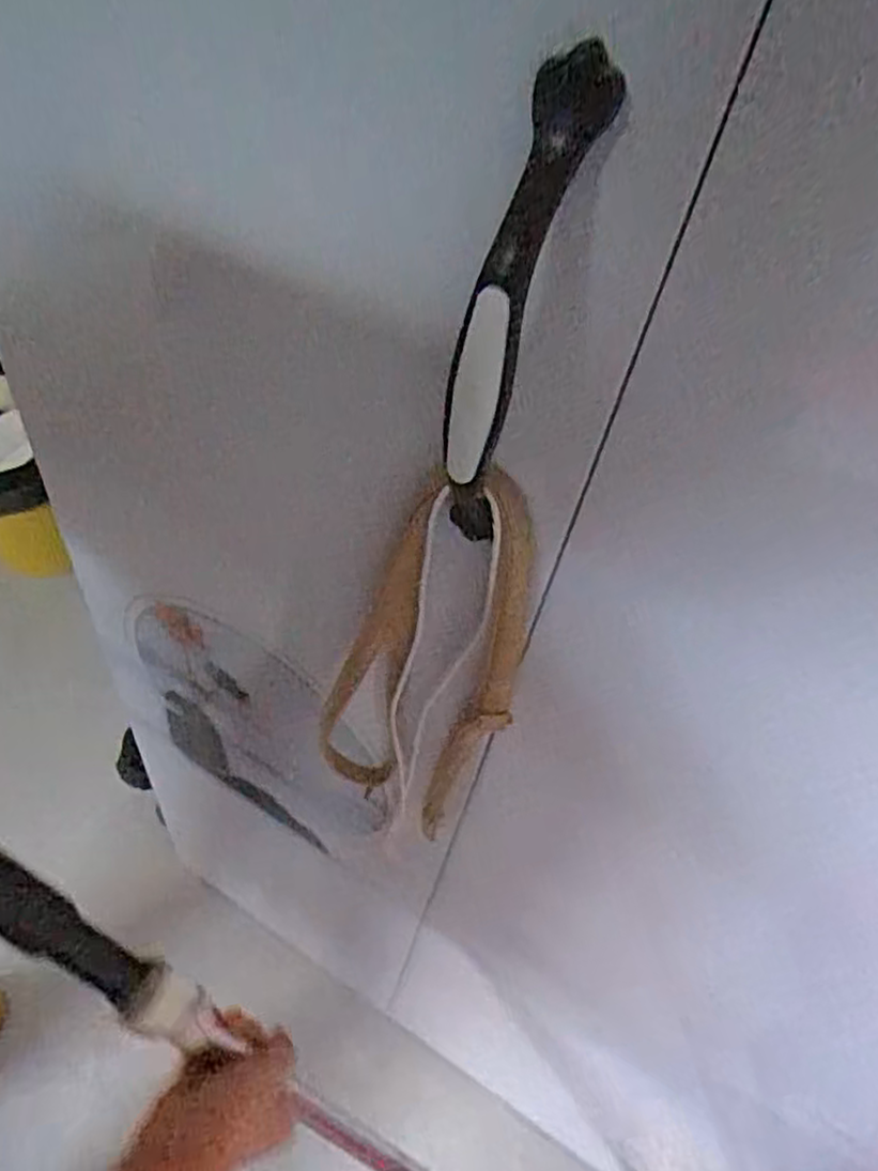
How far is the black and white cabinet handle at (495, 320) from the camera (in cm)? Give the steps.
Endpoints: (597, 38), (451, 518)
Physical size ≈ 17.0 cm
Apparent size = √((597 − 451)² + (518 − 38)²) = 502 px
Focal length ≈ 790 px
Distance from the camera = focal length × physical size / apparent size = 790 × 17.0 / 502 = 26.8 cm
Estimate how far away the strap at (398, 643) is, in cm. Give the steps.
Endpoints: (507, 472), (369, 795)
Physical size ≈ 20.6 cm
Apparent size = √((507 − 369)² + (795 − 472)²) = 351 px
Distance from the camera = focal length × physical size / apparent size = 790 × 20.6 / 351 = 46.4 cm
